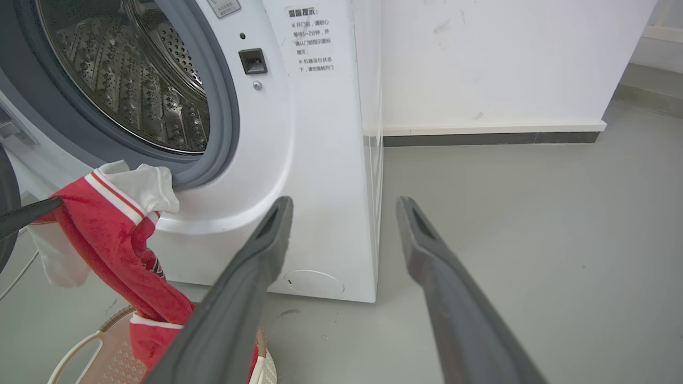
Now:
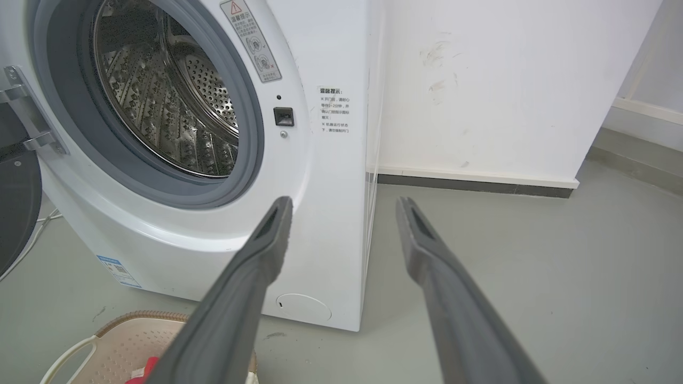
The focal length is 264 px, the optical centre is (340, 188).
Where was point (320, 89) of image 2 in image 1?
[289, 12]
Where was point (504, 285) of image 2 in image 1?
[530, 241]
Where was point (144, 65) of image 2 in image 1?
[113, 40]
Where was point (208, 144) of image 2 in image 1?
[196, 121]
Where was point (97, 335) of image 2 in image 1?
[101, 330]
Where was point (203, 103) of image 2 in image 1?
[185, 77]
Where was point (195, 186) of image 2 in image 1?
[180, 164]
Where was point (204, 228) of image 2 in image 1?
[195, 209]
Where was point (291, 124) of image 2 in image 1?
[264, 70]
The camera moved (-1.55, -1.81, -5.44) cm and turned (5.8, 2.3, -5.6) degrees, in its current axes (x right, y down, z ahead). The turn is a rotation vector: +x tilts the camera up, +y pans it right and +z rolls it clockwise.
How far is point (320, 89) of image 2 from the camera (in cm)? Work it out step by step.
In image 1: (289, 12)
Lens distortion: small
With the camera's turn undone = (289, 12) rotated by (-5.8, -2.3, 5.6) degrees = (297, 43)
Disparity in y = 43 − 89 = -46 px
Pixels from centre = 43 − 188 = -145 px
Depth = (focal length × move down − pixels from centre × move ahead) ÷ disparity = (264 × (-1.81) − (-145) × (-5.44)) ÷ (-46) = (-477.84 − 788.8) ÷ (-46) = -1266.64 ÷ (-46) = 27.5 cm
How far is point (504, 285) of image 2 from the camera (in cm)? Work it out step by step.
In image 1: (530, 241)
Lens distortion: small
With the camera's turn undone = (530, 241) rotated by (-5.8, -2.3, 5.6) degrees = (512, 286)
Disparity in x = 512 − 504 = 8 px, too small to triangulate
Depth by eye ≈ 66.2 cm
